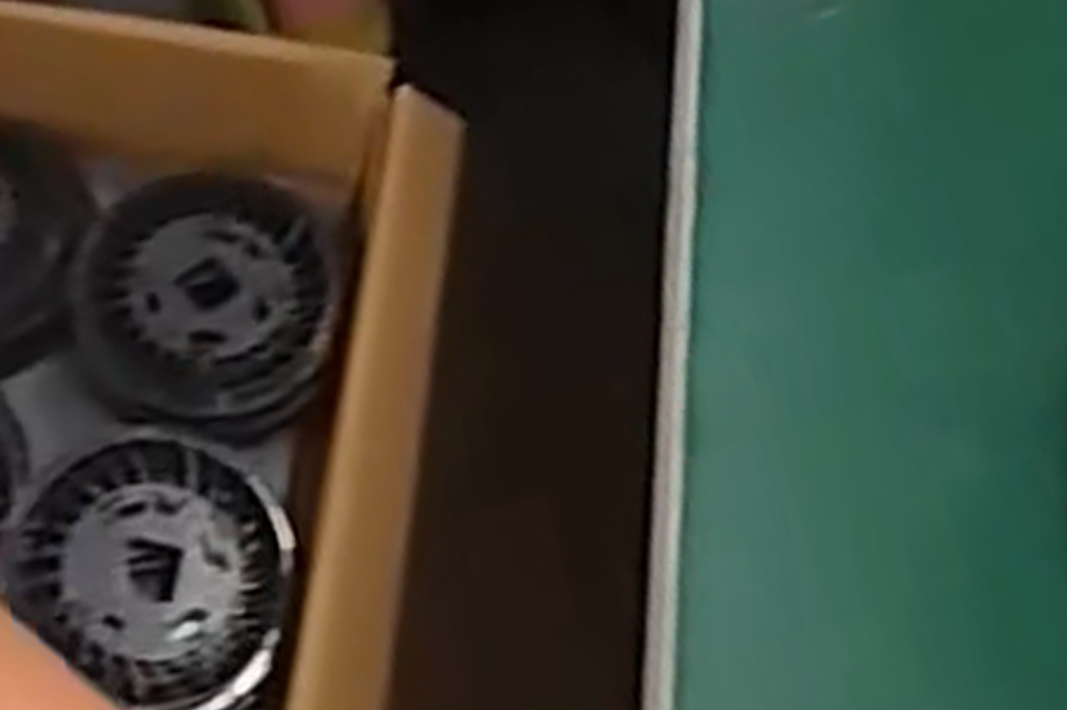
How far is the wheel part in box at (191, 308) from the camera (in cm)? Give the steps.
Opposite edges: (71, 303), (342, 303)
True size ≈ 13.7 cm
Size in the image = 342 − 71 = 271 px
Focal length ≈ 1740 px
Depth = focal length × true size ÷ size in the image = 1740 × 13.7 ÷ 271 = 88.0 cm
